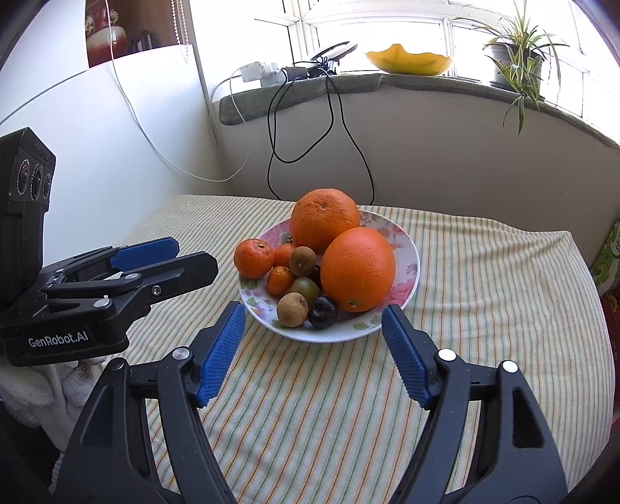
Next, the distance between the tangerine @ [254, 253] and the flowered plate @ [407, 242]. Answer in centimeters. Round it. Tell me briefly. The Euclidean distance from the tangerine @ [254, 253] to the flowered plate @ [407, 242] measures 15 cm.
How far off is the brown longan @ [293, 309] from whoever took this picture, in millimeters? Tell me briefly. The brown longan @ [293, 309] lies at roughly 175 mm from the camera.
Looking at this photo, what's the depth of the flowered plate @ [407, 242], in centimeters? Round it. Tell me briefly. From where the picture was taken, the flowered plate @ [407, 242] is about 23 cm away.
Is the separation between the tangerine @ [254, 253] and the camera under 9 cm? no
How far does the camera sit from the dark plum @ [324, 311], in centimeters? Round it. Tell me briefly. The camera is separated from the dark plum @ [324, 311] by 17 cm.
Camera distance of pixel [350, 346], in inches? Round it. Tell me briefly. Along the camera's viewing axis, pixel [350, 346] is 7 in out.
